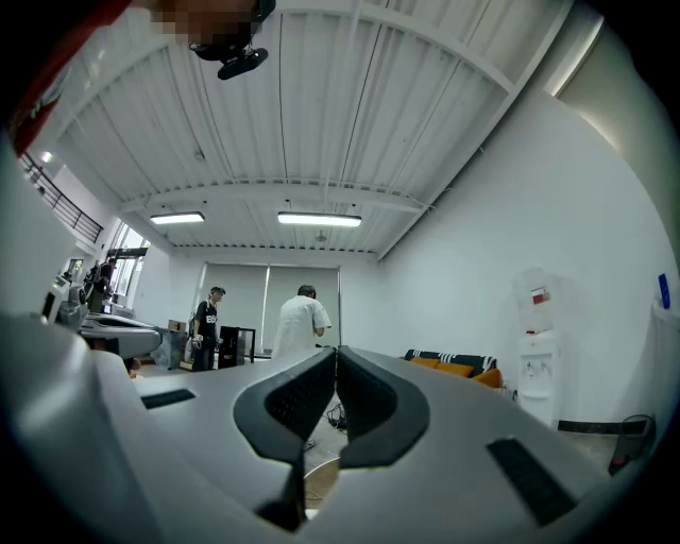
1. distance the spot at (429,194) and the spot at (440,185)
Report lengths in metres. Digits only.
0.25
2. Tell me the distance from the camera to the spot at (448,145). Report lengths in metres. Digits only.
1.34
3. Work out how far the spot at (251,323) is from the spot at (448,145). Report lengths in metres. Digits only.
4.57
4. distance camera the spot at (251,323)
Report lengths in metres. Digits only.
3.25
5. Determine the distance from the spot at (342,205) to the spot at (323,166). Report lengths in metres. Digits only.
0.74
